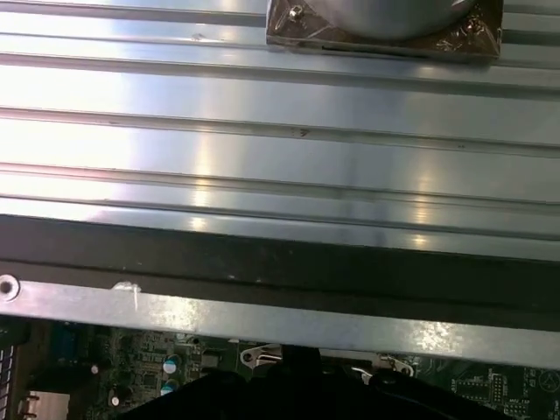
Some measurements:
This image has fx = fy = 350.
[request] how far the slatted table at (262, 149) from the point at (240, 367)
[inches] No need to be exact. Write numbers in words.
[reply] Six inches.
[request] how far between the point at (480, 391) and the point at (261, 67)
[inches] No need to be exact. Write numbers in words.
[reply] Ten inches.
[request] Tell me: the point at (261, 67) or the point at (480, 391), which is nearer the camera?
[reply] The point at (480, 391).
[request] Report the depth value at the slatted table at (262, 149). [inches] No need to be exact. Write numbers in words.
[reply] Ten inches.
